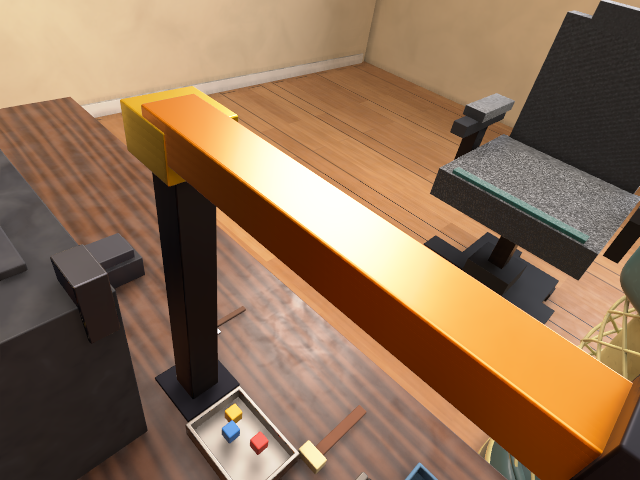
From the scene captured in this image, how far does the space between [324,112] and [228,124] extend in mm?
3111

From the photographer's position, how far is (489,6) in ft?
11.158

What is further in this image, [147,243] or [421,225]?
[421,225]

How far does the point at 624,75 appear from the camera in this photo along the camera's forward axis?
1581 millimetres

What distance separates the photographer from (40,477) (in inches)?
18.76

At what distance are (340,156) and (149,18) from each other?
145.4cm

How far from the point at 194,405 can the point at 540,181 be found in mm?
1548

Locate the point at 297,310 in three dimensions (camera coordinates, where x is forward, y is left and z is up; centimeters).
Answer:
(78.5, 4.1, -12.8)

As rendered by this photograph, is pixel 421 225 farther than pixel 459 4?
No

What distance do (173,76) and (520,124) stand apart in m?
2.279

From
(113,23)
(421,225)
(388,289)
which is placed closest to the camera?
(388,289)

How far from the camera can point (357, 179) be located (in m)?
2.642

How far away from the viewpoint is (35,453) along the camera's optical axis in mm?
450

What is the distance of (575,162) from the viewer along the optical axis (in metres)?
1.807

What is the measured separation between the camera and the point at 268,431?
60.4 centimetres

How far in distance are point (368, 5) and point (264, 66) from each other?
1.275 m

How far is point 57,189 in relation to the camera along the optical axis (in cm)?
94.6

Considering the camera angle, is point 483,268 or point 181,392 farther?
point 483,268

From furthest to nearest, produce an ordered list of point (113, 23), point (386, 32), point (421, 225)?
point (386, 32)
point (113, 23)
point (421, 225)

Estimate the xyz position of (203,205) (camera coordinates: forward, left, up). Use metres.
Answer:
(0.426, 0.115, 0.034)

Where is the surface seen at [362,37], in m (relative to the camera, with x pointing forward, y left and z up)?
(4.188, -0.412, 1.962)

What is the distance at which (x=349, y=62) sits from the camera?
4.220 meters

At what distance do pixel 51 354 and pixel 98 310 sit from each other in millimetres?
56
